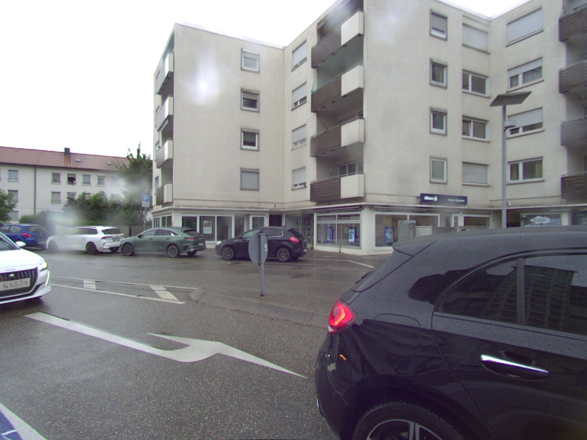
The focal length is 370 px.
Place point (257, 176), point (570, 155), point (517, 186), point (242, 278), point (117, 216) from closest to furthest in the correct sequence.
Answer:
point (242, 278)
point (570, 155)
point (517, 186)
point (257, 176)
point (117, 216)

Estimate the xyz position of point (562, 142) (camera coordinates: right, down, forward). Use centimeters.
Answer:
(1418, -398, 2039)

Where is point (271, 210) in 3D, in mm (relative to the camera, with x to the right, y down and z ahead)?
(-1620, -674, 26031)

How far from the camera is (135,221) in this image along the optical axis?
35.8 m

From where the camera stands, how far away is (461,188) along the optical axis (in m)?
22.6

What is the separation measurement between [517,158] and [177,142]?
20771 millimetres

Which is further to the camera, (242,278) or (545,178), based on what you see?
(545,178)

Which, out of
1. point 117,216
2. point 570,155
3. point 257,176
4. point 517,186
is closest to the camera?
point 570,155

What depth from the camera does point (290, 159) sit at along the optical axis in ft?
85.6

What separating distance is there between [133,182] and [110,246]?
767 inches

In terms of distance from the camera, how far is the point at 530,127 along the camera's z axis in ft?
85.9

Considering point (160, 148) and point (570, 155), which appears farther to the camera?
point (160, 148)

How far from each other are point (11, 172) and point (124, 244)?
41.2 metres

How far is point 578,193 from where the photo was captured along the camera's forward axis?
1968 centimetres

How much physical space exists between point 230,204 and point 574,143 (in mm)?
19903

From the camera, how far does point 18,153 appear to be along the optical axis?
49312 millimetres

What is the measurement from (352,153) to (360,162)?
70cm

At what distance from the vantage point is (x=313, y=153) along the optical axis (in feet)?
74.7

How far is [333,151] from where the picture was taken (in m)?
21.7

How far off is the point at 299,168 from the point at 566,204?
49.0 feet

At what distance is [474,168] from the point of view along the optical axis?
2336 centimetres

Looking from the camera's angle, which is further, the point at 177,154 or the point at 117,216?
the point at 117,216

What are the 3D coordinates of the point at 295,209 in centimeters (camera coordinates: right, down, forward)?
(7, -66, 2469)
